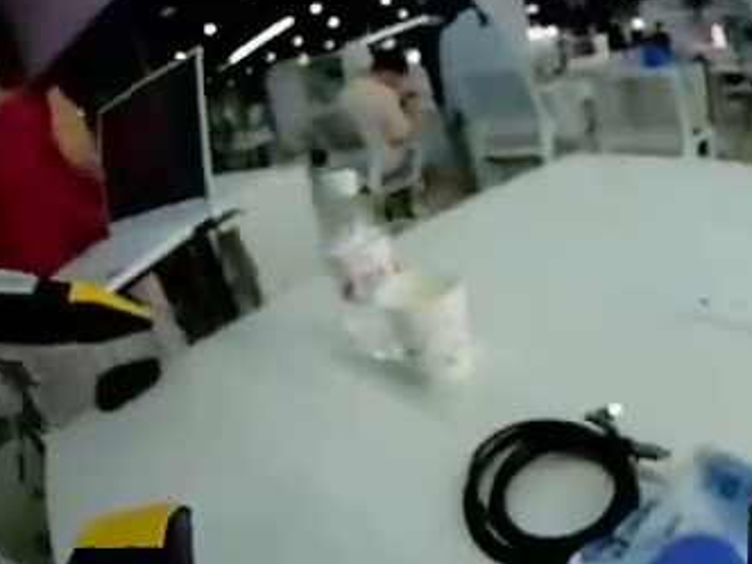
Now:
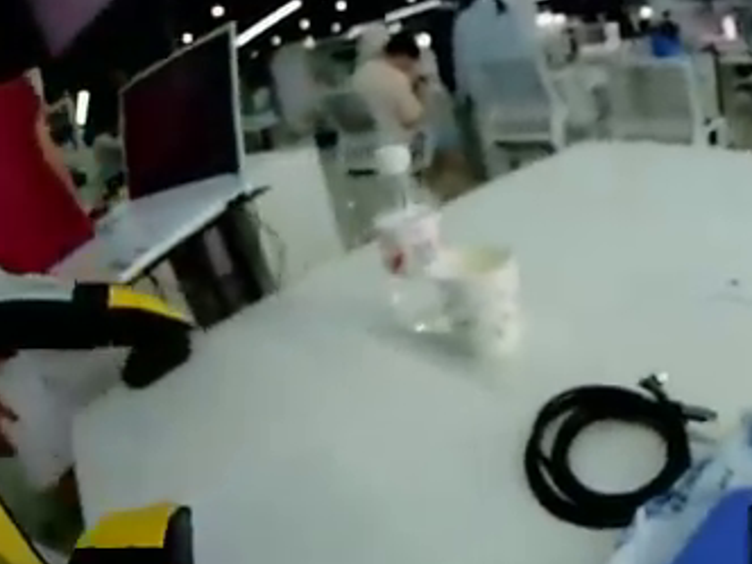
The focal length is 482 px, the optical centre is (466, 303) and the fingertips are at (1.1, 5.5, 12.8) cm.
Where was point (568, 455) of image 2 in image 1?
[506, 493]
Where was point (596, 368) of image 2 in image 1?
[550, 397]
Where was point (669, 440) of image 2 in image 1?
[617, 478]
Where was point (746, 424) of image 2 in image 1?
[700, 464]
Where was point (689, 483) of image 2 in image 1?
[633, 527]
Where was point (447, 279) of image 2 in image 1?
[393, 308]
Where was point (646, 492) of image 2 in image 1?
[586, 535]
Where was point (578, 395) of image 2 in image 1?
[523, 429]
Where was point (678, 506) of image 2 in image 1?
[619, 552]
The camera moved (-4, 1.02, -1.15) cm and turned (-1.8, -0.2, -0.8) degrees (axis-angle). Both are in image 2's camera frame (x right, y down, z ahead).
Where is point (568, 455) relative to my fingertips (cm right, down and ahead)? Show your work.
In image 1: (506, 493)
Lens distortion: small
Without the rotation = (506, 493) rotated by (1.8, 0.2, 0.8) degrees = (505, 476)
Parallax in x = 505 - 568 = -63 px
Pixels from centre = 505 - 466 = 39 px
Depth = (focal length × move right - pixels from centre × move ahead) / parallax = (482 × (-4) - 39 × (-1.15)) / (-63) = (-1928 - (-44.85)) / (-63) = -1883.15 / (-63) = 29.9 cm
Right of the camera ≈ 6.7 cm
Down from the camera ≈ 10.0 cm
Offset = (right, down, depth) - fingertips = (6.7, 10.0, 29.9) - (1.1, 5.5, 12.8) = (5.6, 4.5, 17.1) cm
Between the fingers? no
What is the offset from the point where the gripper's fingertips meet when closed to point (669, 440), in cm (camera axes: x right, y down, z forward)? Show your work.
In image 1: (617, 478)
Lens distortion: too large to triangulate
Estimated depth ≈ 27.9 cm
Right of the camera ≈ 12.9 cm
Down from the camera ≈ 8.8 cm
Offset = (right, down, depth) - fingertips = (12.9, 8.8, 27.9) - (1.1, 5.5, 12.8) = (11.8, 3.3, 15.1) cm
Between the fingers? no
